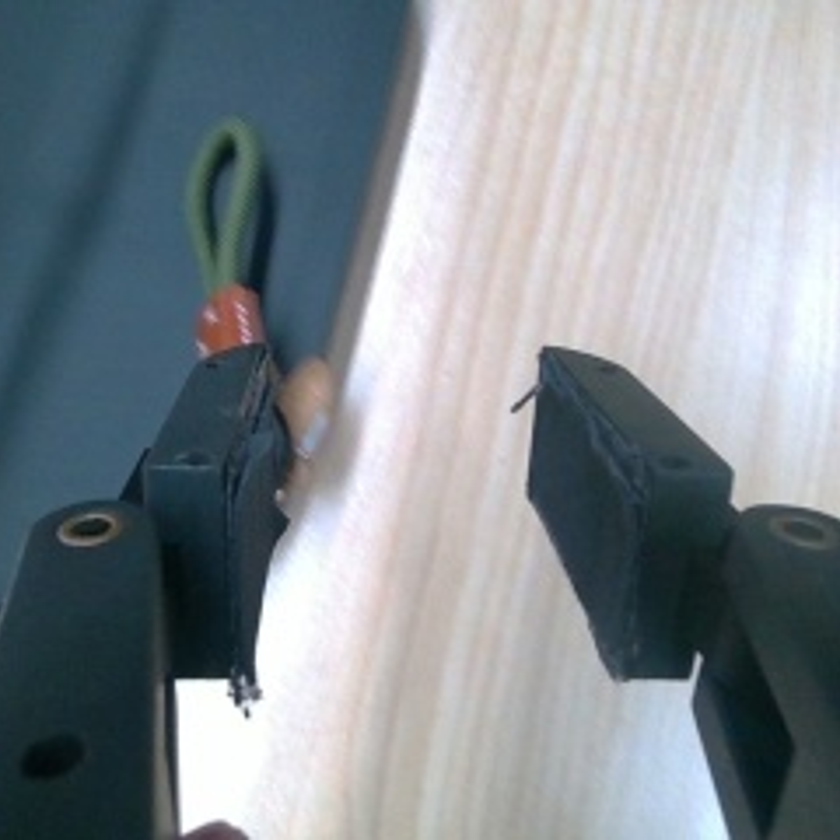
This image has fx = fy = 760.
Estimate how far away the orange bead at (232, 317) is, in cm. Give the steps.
Actual span ≈ 1.9 cm
Edges: (197, 323), (260, 314)
Span in the image = sqrt((260 - 197)^2 + (323 - 314)^2) = 64 px
Depth = focal length * actual span / span in the image = 760 * 1.9 / 64 = 22.6 cm
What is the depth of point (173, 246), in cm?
24.8
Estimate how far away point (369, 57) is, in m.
0.252
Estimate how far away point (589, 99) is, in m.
0.250
